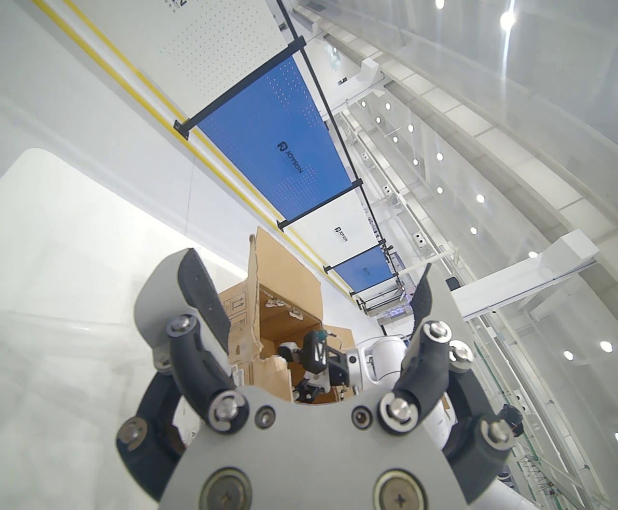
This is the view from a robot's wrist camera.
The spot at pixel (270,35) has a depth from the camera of 1534 mm.
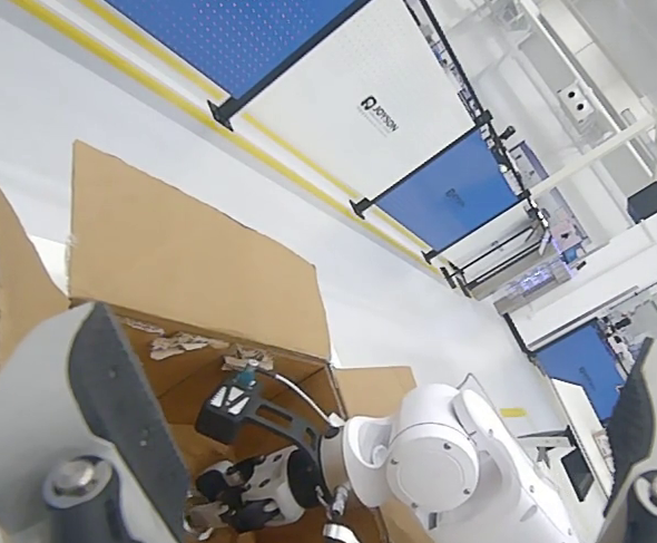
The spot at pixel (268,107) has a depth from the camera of 2915 mm.
